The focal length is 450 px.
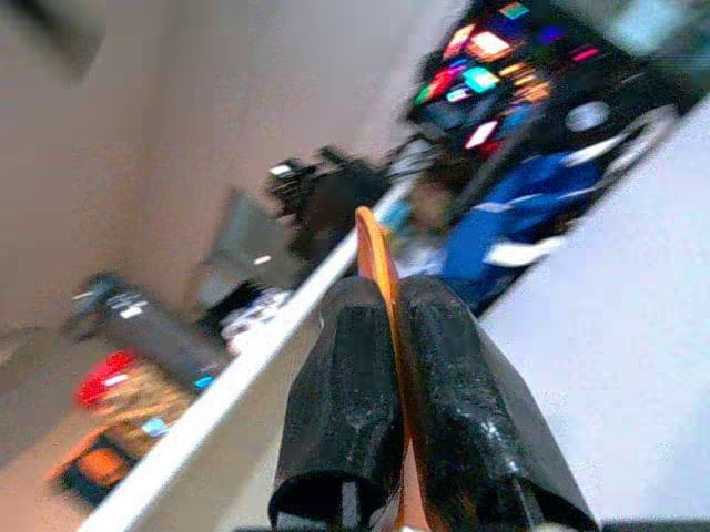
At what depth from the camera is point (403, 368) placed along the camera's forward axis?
73 millimetres

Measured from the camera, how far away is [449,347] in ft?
0.22

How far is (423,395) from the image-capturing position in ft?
0.21

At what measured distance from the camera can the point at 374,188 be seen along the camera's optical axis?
0.91 meters

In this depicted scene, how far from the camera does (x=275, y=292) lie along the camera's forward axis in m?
0.98

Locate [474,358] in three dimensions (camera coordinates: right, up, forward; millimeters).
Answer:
(17, -14, 65)

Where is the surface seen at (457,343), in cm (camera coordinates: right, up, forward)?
(1.5, -1.2, 6.7)

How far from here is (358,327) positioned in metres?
0.07

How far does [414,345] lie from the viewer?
7.0cm

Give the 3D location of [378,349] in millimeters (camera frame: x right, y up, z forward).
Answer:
(4, -14, 69)

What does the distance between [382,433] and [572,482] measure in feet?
0.09

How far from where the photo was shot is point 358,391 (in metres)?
0.06

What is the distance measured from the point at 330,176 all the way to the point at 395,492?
878 millimetres

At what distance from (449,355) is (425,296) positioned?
0.050 feet

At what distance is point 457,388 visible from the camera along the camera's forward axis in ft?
0.20
